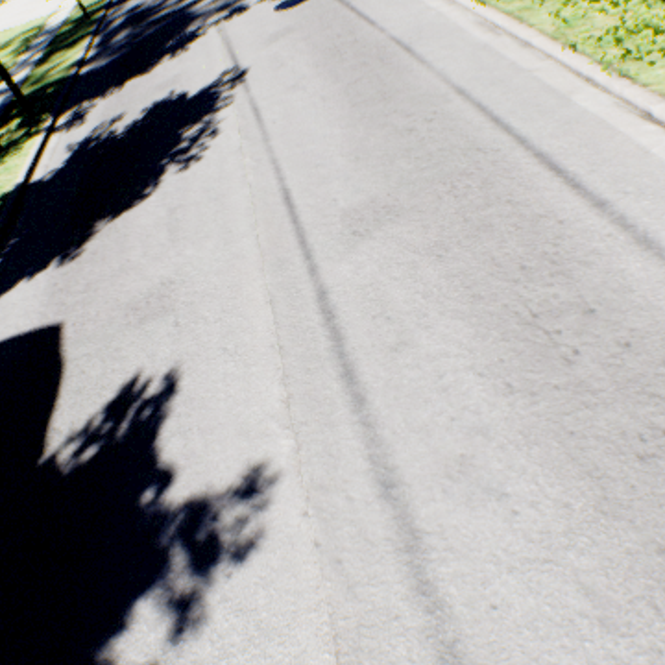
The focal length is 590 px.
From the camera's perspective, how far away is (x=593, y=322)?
461 cm

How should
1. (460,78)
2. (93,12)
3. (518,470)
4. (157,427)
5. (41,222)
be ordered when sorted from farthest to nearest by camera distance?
(93,12), (41,222), (460,78), (157,427), (518,470)

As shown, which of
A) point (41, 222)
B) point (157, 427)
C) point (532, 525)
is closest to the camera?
point (532, 525)

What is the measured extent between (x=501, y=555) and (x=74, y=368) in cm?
480

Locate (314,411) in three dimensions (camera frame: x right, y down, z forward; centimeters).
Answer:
(-15, 62, 490)

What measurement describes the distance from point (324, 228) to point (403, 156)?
4.88 feet

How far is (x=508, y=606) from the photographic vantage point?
3.48m

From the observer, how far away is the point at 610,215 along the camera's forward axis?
211 inches

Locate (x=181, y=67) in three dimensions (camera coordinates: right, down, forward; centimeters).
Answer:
(-351, -620, 1320)

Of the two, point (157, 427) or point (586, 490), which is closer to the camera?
point (586, 490)

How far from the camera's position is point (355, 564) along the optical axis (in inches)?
155

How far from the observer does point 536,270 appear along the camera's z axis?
17.0 ft

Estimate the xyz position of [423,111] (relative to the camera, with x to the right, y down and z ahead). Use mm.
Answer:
(1228, -3006, 7842)

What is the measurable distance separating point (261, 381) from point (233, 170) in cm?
432

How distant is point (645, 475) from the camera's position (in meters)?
3.73

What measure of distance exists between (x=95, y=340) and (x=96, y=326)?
27cm

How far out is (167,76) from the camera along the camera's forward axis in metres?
13.1

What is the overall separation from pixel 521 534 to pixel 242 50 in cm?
1193

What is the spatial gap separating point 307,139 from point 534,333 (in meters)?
5.04

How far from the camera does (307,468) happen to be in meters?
4.55

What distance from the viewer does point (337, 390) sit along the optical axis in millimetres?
4972

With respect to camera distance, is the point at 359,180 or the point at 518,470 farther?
the point at 359,180

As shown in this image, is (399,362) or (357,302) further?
(357,302)
